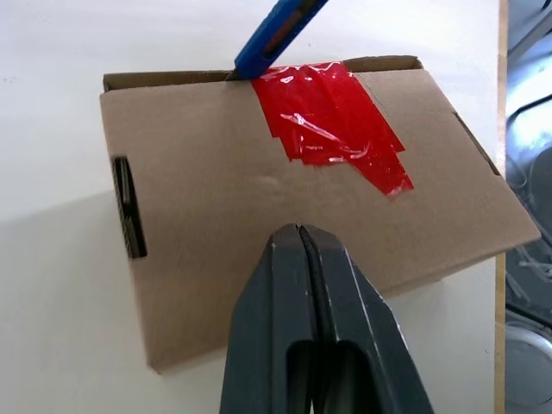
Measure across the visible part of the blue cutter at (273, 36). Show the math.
Physical size ≈ 1.1 cm
Endpoints: (260, 25), (286, 47)
Size in pixels = √((286 - 260)² + (47 - 25)²) = 34 px
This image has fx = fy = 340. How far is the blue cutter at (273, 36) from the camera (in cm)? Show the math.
Distance = focal length · physical size / size in pixels = 340 · 1.1 / 34 = 11.0 cm
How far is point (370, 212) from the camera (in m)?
0.11
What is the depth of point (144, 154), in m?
0.10
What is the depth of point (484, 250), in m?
0.12
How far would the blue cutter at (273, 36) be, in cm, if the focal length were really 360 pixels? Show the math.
Distance = focal length · physical size / size in pixels = 360 · 1.1 / 34 = 11.6 cm
